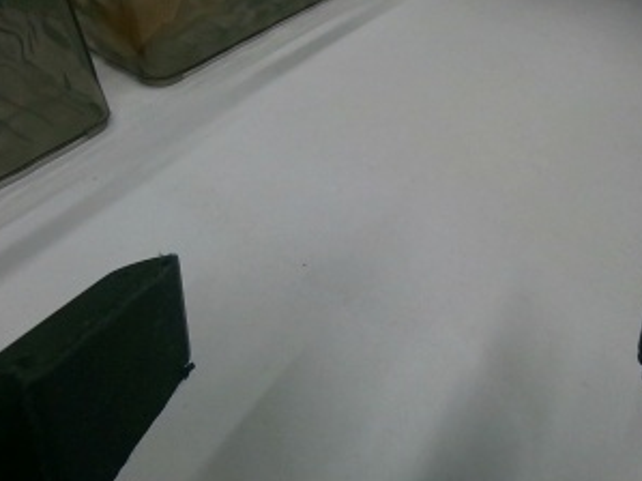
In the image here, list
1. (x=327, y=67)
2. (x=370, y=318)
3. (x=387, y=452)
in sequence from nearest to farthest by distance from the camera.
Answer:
(x=387, y=452) → (x=370, y=318) → (x=327, y=67)

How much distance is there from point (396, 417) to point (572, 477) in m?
0.046

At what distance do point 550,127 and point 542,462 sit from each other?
0.486 ft

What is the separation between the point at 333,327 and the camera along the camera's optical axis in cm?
13.5

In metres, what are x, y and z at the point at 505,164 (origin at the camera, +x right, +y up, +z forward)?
(0.076, 0.031, 0.184)

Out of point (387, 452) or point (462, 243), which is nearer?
point (387, 452)

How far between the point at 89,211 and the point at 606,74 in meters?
0.253

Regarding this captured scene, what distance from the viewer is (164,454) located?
0.114m

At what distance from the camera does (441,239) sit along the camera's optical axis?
158mm

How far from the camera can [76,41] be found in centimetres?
16.0

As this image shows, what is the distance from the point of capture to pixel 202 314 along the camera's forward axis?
137 millimetres

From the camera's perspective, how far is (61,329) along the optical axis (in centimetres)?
6.5

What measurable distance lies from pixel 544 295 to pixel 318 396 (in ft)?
0.260

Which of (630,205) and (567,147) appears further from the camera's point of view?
(567,147)

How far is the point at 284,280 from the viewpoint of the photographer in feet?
0.477

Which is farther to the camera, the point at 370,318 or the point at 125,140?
the point at 125,140

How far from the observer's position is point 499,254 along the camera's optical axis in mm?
154

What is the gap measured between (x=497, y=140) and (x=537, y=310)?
0.276 feet

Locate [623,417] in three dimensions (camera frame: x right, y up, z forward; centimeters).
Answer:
(8.3, -4.9, 12.0)

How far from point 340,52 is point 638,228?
0.157 m

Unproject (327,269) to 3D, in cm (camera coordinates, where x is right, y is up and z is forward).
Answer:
(0.2, -0.9, 14.8)

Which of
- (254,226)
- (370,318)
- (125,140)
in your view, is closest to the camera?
(370,318)

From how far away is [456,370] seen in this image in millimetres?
128
